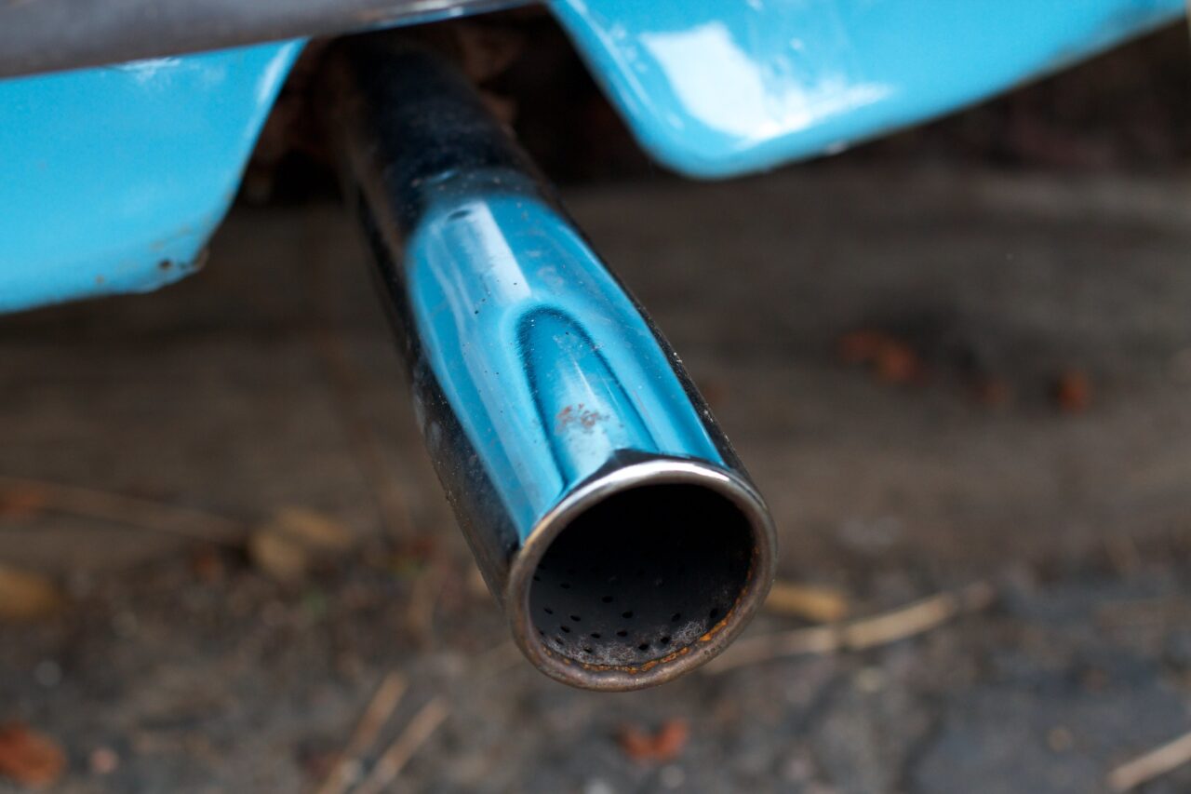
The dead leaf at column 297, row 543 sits 26.3 inches from the camera.
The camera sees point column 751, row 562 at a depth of 13.7 inches.
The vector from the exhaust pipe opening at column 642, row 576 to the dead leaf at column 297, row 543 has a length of 12.6 inches.
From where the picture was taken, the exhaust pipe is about 13.2 inches away.
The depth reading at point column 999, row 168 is 33.8 inches.
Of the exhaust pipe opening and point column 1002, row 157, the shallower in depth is the exhaust pipe opening.
